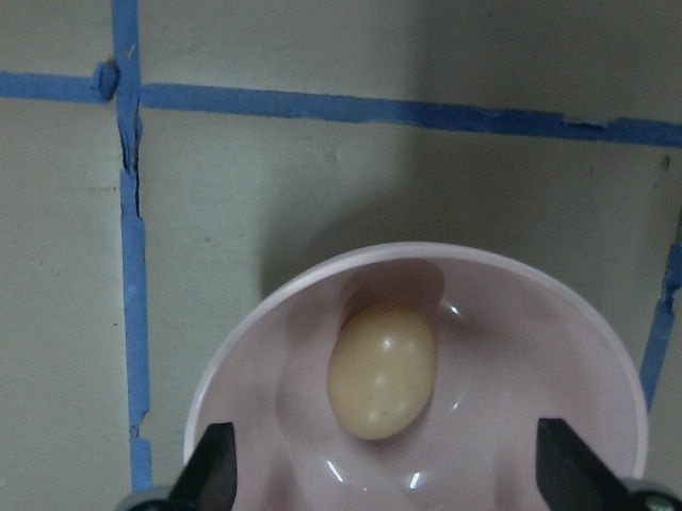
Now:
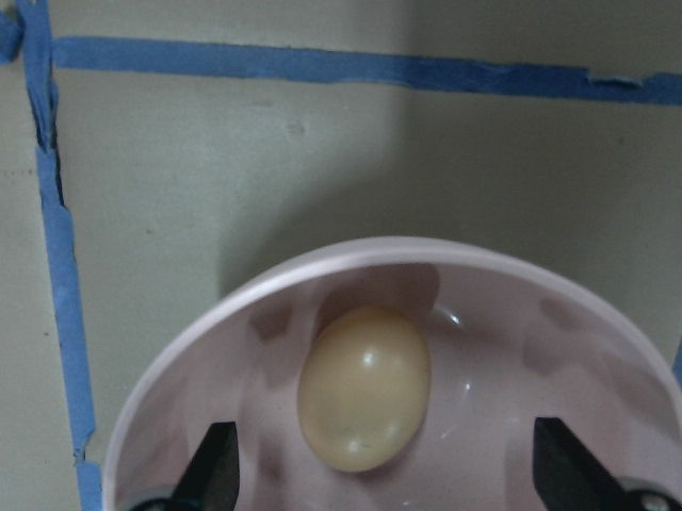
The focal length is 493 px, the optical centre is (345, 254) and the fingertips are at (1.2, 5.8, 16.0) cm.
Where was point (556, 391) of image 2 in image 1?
[542, 376]
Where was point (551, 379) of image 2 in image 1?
[538, 366]
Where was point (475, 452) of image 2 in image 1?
[475, 428]
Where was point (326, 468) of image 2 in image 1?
[350, 437]
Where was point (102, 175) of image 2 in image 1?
[173, 192]
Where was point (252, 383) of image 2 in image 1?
[289, 366]
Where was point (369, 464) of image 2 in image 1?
[385, 433]
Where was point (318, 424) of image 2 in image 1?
[343, 399]
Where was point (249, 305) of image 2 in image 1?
[291, 298]
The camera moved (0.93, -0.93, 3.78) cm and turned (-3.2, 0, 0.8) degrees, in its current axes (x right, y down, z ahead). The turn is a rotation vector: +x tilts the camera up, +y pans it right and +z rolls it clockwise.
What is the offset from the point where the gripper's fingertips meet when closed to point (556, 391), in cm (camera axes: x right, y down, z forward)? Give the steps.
Match in image 1: (542, 376)
Lens distortion: small
Without the rotation = (542, 376) rotated by (3.2, 0, -0.8) degrees = (541, 344)
Parallax in y = 344 - 391 = -47 px
Pixels from centre = 344 - 254 = 90 px
Depth = (focal length · move down - pixels from centre · move ahead) / parallax = (493 · (-0.93) - 90 · 3.78) / (-47) = (-458.49 - 340.2) / (-47) = -798.69 / (-47) = 17.0 cm
Right of the camera = (x - centre x) · depth / focal length = (556 - 345) · 17.0 / 493 = 7.3 cm
Down from the camera = (y - centre y) · depth / focal length = (391 - 254) · 17.0 / 493 = 4.7 cm
Offset = (right, down, depth) - fingertips = (7.3, 4.7, 17.0) - (1.2, 5.8, 16.0) = (6.1, -1.1, 1.0) cm
Between the fingers? no
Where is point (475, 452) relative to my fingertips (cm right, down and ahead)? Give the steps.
Match in image 1: (475, 428)
Lens distortion: small
Without the rotation = (475, 428) rotated by (3.2, 0, -0.8) degrees = (475, 396)
Parallax in y = 396 - 452 = -56 px
Pixels from centre = 396 - 254 = 142 px
Depth = (focal length · move down - pixels from centre · move ahead) / parallax = (493 · (-0.93) - 142 · 3.78) / (-56) = (-458.49 - 536.76) / (-56) = -995.25 / (-56) = 17.8 cm
Right of the camera = (x - centre x) · depth / focal length = (475 - 345) · 17.8 / 493 = 4.7 cm
Down from the camera = (y - centre y) · depth / focal length = (452 - 254) · 17.8 / 493 = 7.1 cm
Offset = (right, down, depth) - fingertips = (4.7, 7.1, 17.8) - (1.2, 5.8, 16.0) = (3.5, 1.3, 1.8) cm
Between the fingers? no
